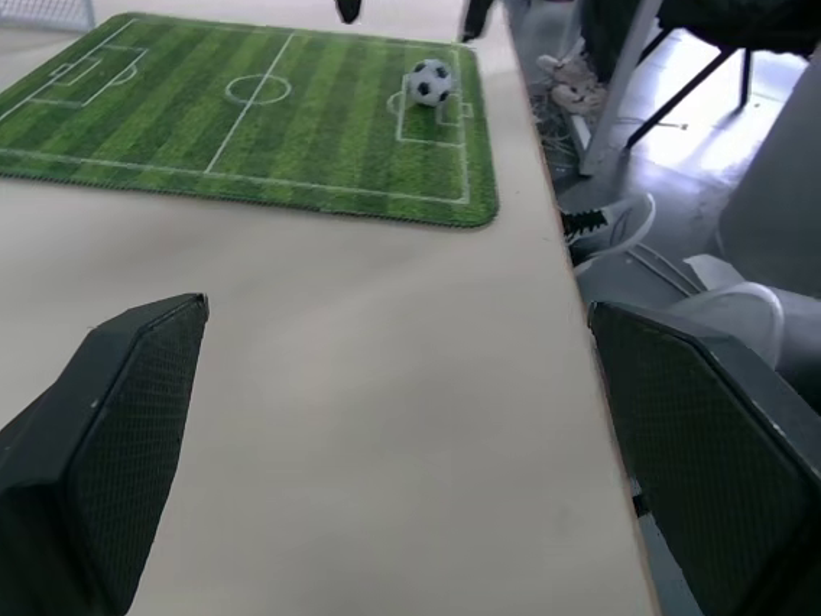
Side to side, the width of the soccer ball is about 2.1 centimetres.
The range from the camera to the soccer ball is 27.3 centimetres.
